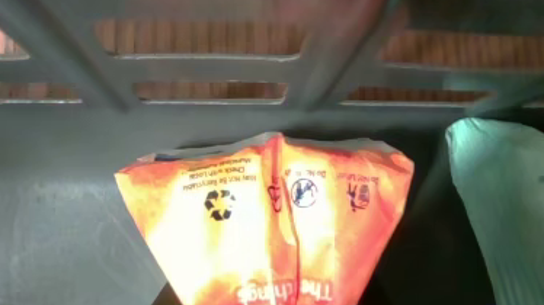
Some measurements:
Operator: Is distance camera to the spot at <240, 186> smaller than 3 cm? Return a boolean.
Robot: False
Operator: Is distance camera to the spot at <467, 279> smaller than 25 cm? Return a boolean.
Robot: True
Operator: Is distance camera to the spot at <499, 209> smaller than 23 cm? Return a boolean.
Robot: True
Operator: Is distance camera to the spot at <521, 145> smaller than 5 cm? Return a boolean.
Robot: False
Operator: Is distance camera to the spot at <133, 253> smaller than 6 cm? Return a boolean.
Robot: False
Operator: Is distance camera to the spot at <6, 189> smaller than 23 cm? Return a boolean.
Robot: True
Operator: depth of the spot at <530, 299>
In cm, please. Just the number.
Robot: 8.9
